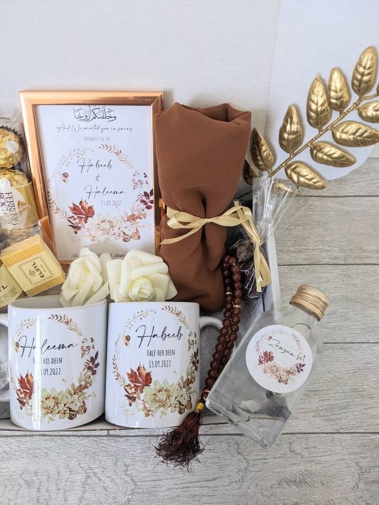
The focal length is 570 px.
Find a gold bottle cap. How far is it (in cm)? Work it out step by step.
Position in the image: (310, 300)
Opposite edges: (296, 292), (326, 309)
Size in the image = sqrt((326 - 296)^2 + (309 - 292)^2) = 34 px
Physical size: about 2.7 cm
Depth = focal length * physical size / size in the image = 570 * 2.7 / 34 = 45.3 cm
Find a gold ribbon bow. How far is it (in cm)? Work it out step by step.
Position in the image: (223, 221)
Opposite edges: (168, 207), (266, 262)
Size in the image = sqrt((266 - 168)^2 + (262 - 207)^2) = 112 px
Physical size: about 9.3 cm
Depth = focal length * physical size / size in the image = 570 * 9.3 / 112 = 47.3 cm
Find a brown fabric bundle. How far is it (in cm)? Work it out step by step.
Position in the image: (200, 191)
Opposite edges: (195, 300), (203, 109)
Size in the image = sqrt((203 - 195)^2 + (300 - 109)^2) = 191 px
Physical size: about 15.2 cm
Depth = focal length * physical size / size in the image = 570 * 15.2 / 191 = 45.4 cm
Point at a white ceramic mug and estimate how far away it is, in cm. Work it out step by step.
Position in the image: (153, 362)
Opposite edges: (139, 427), (165, 301)
Size in the image = sqrt((165 - 139)^2 + (427 - 301)^2) = 129 px
Physical size: about 9.9 cm
Depth = focal length * physical size / size in the image = 570 * 9.9 / 129 = 43.7 cm
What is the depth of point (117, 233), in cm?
51.0
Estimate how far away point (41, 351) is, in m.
0.429
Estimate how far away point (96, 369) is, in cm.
45.0
